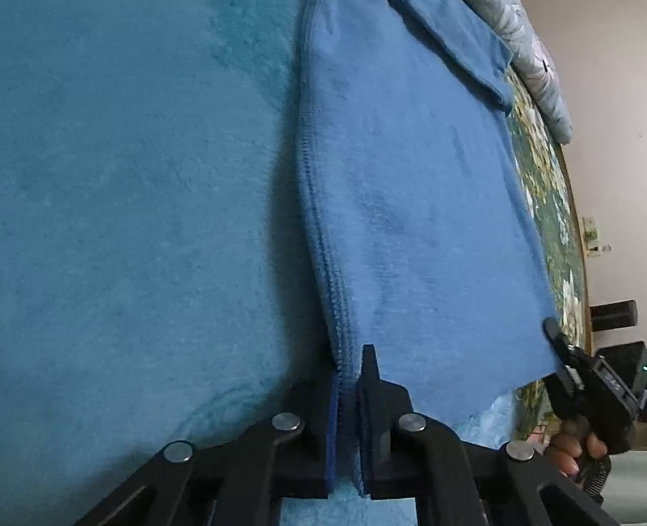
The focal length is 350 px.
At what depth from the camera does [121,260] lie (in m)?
0.083

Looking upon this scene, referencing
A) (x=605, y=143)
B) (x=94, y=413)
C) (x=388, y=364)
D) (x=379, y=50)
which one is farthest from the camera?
(x=605, y=143)

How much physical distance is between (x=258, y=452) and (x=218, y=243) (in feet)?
0.208

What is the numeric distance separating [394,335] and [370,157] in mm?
83

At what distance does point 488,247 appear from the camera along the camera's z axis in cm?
23.7

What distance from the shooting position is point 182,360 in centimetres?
9.1

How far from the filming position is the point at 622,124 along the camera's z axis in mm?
1455

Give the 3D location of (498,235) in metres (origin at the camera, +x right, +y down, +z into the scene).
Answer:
(0.141, -0.022, 0.255)

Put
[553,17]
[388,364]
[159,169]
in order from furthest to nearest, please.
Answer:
1. [553,17]
2. [388,364]
3. [159,169]

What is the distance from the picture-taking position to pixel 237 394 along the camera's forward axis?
101 mm

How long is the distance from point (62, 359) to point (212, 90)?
100 millimetres

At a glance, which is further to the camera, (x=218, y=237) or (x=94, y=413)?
(x=218, y=237)

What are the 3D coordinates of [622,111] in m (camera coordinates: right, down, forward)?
(1.907, -0.987, 1.447)

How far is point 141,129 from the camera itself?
9.1cm

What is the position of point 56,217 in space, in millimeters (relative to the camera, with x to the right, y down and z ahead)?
(-71, -12, 71)

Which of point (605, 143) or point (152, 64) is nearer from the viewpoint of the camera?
point (152, 64)

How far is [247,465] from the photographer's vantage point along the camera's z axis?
0.064m

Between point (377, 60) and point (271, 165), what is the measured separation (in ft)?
0.365

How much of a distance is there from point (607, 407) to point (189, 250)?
0.346m

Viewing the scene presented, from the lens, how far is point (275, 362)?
4.41 inches

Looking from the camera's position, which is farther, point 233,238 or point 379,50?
point 379,50

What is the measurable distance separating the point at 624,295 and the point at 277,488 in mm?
2256

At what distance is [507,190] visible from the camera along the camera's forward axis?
0.979 ft
